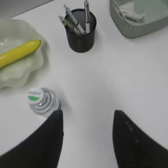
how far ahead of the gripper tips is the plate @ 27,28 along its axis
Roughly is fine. Looks like 41 centimetres.
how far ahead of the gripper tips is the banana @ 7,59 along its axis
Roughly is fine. Looks like 36 centimetres.
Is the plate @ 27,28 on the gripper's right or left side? For the plate @ 27,28, it's left.
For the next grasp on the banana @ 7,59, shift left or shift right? I'm going with left.
